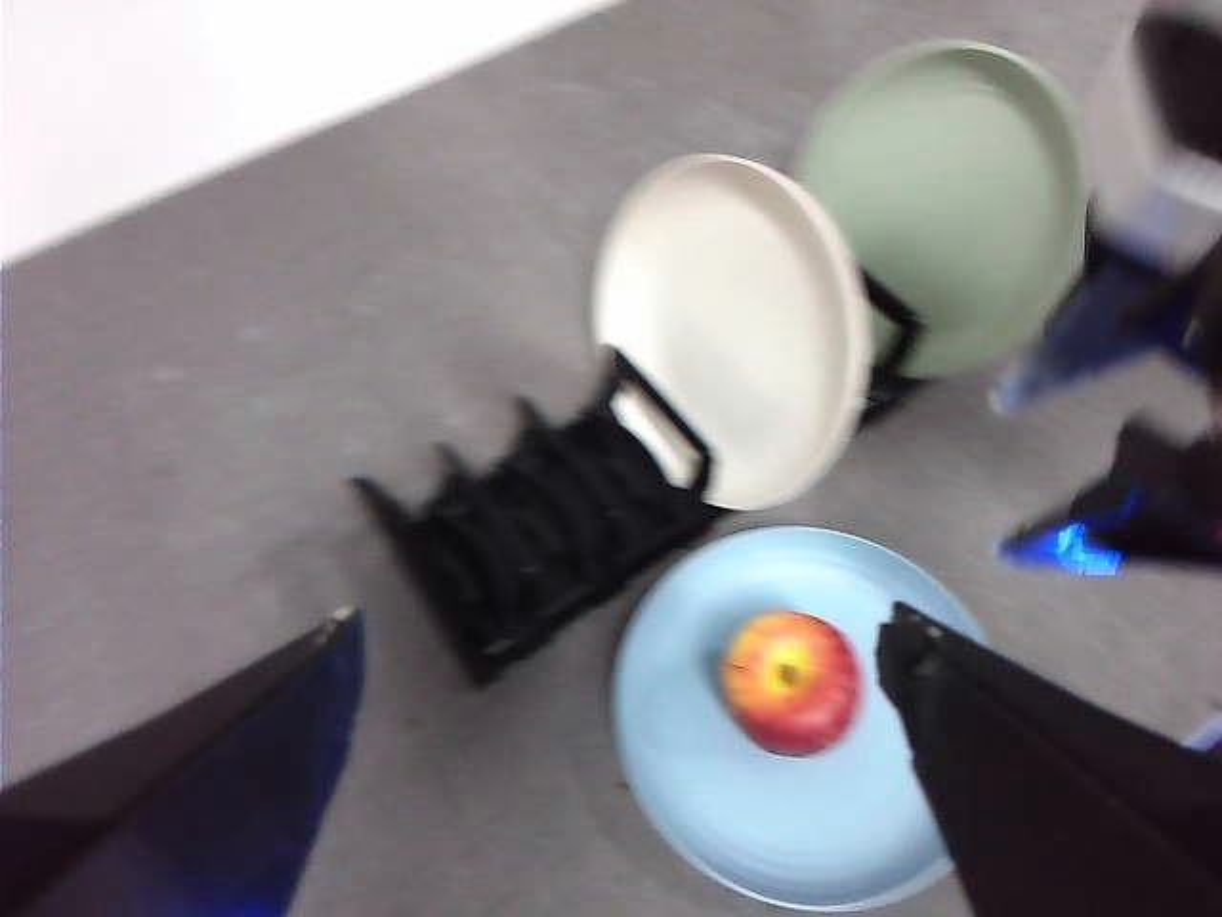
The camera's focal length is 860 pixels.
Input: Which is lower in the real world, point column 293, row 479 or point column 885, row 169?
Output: point column 293, row 479
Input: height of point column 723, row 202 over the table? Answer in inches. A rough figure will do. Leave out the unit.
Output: 6
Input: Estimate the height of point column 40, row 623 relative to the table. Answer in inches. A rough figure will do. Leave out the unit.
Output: 0
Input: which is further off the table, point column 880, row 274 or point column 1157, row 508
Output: point column 1157, row 508
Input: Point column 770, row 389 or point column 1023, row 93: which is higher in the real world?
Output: point column 1023, row 93
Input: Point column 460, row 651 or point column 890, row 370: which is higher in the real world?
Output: point column 890, row 370
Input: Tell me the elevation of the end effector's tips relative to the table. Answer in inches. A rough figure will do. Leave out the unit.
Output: 14
